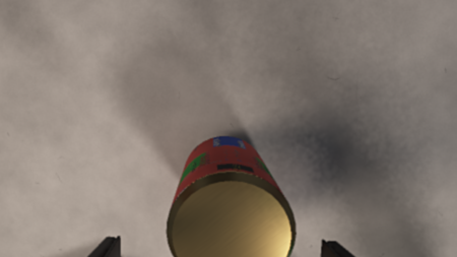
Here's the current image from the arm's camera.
The surface at (3, 207), left of the hand or right of it? -> left
Give me the side offset to the can, measured from the fingertips. Answer in m. -> right 0.006
gripper-frame offset to the surface at (282, 119) in m? -> right 0.061 / up 0.063 / forward 0.111
remaining gripper advance to the can in m? -> 0.006
